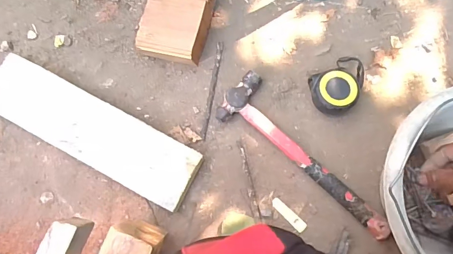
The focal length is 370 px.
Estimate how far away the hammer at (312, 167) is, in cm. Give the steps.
Opposite edges: (239, 82), (379, 240)
Real size parallel to the image plane ≈ 32.4 cm
Size in pixels = √((379 − 239)² + (240 − 82)²) = 211 px
Depth = focal length × real size ÷ size in pixels = 370 × 32.4 ÷ 211 = 56.8 cm
